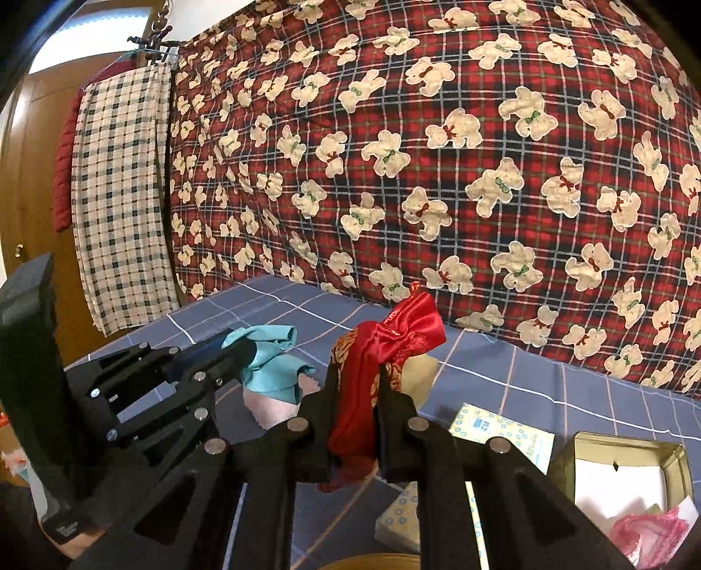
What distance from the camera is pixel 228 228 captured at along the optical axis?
0.656 meters

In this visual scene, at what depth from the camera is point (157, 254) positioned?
0.737 meters

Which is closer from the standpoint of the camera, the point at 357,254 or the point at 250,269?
the point at 357,254

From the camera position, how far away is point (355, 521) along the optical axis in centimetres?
15.4

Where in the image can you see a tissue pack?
[504,434]

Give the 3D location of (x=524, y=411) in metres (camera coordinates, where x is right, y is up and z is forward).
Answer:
(0.195, -0.125, 0.245)

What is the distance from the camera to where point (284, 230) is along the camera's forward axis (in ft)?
1.696

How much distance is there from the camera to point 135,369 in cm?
11.5

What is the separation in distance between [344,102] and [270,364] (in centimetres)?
38.1

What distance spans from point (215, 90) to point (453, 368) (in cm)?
80.4

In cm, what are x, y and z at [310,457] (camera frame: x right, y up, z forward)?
(-1.3, -4.5, 6.9)

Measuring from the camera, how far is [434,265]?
1.227 ft

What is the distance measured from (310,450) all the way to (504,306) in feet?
1.179

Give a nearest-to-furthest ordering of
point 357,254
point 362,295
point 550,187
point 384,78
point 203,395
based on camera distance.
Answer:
1. point 203,395
2. point 550,187
3. point 384,78
4. point 357,254
5. point 362,295

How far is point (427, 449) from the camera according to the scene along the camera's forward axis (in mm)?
65

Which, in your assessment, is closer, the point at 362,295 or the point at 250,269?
the point at 362,295

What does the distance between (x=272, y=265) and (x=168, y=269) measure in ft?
1.592

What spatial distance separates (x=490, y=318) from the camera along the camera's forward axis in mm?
366
